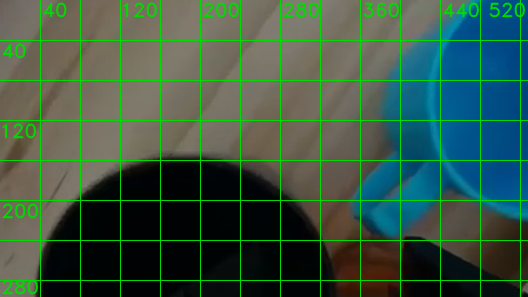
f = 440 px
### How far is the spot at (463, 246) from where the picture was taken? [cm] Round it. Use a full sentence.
From the viewpoint of this photo, the spot at (463, 246) is 23 cm away.

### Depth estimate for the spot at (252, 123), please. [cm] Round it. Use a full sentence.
The scene depth at the spot at (252, 123) is 23 cm.

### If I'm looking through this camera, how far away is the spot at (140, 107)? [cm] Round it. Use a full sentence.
The spot at (140, 107) lies at roughly 23 cm from the camera.

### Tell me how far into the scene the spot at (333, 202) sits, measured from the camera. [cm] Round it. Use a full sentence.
The spot at (333, 202) is at a depth of 23 cm.

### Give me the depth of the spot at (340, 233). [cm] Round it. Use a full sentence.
The distance between the lens and the spot at (340, 233) is 23 cm.

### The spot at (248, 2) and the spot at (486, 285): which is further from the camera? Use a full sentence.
Comparing the spot at (248, 2) with the spot at (486, 285), the object at greater depth is the spot at (248, 2).

